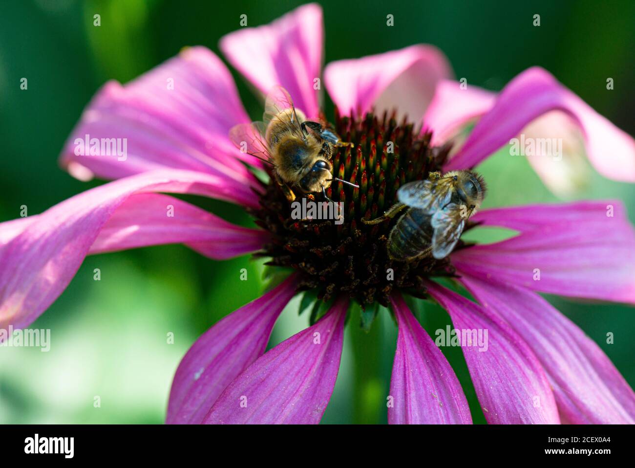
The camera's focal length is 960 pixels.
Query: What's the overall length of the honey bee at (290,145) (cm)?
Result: 1.3
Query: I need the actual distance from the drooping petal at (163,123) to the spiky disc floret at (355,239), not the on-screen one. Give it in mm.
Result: 33
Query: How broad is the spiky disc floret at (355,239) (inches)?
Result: 0.9
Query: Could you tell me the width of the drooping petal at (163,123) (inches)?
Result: 0.5
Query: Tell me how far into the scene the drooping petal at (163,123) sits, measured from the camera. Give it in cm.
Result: 12.2
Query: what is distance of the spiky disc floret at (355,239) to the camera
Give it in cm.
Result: 10.5
